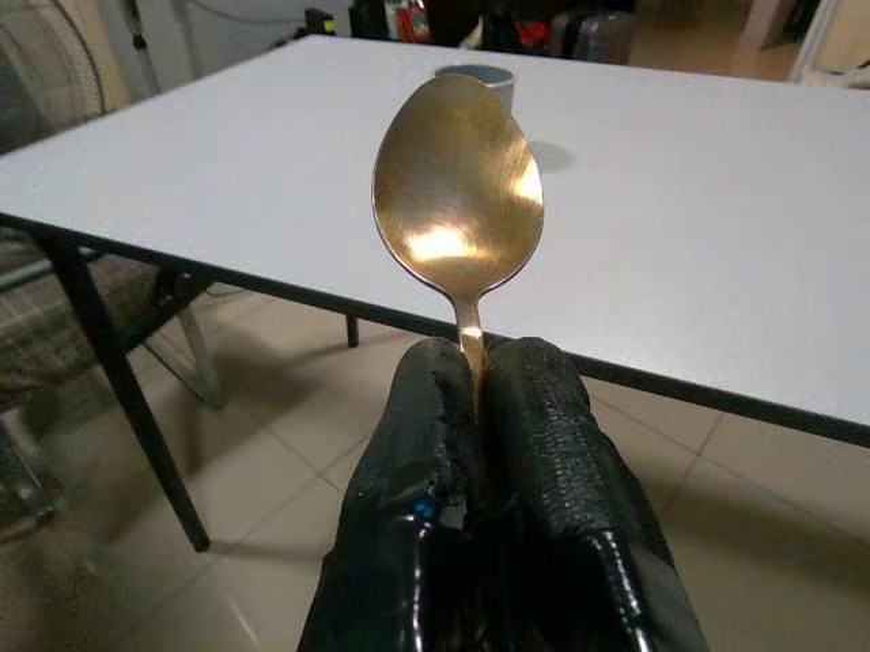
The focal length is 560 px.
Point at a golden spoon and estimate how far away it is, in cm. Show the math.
Position in the image: (458, 190)
Edge pixels: (406, 270), (543, 201)
Size in the image = √((543 − 406)² + (270 − 201)²) = 153 px
True size ≈ 3.6 cm
Distance from the camera = focal length × true size ÷ size in the image = 560 × 3.6 ÷ 153 = 13.2 cm
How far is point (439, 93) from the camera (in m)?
0.128
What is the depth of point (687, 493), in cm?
92.6
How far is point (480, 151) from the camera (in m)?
0.129
